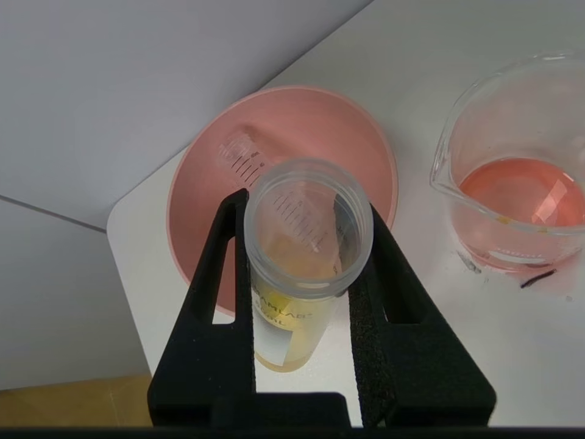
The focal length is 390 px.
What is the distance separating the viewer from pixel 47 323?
1.634 ft

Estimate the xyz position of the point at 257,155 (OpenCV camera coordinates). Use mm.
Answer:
(-24, -44, 267)

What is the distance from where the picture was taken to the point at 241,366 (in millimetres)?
71

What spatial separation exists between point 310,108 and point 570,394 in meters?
0.222

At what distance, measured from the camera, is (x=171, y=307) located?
328 mm

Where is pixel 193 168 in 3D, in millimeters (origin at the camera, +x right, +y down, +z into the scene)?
(-70, -36, 273)

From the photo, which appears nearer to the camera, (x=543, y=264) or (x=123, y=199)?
(x=543, y=264)

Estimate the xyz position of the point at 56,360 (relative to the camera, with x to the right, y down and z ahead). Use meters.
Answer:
(-0.386, 0.231, 0.612)

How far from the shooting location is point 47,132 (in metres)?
0.278

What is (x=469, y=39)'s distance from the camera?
0.301 m

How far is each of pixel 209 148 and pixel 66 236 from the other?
8.32 inches

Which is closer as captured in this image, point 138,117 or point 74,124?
point 74,124

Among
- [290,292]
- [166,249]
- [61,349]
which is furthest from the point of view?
[61,349]

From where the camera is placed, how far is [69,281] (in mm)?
445

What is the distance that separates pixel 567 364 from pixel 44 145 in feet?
1.225

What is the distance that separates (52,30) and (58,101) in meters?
0.053

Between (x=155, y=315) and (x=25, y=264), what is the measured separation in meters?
0.167

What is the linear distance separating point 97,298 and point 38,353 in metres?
0.154

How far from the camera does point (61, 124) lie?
0.279m

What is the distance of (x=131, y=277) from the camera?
35.1 cm

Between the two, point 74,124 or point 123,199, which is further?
point 123,199

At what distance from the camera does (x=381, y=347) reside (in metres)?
0.075

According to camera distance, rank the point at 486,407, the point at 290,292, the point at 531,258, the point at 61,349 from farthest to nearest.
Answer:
1. the point at 61,349
2. the point at 531,258
3. the point at 290,292
4. the point at 486,407
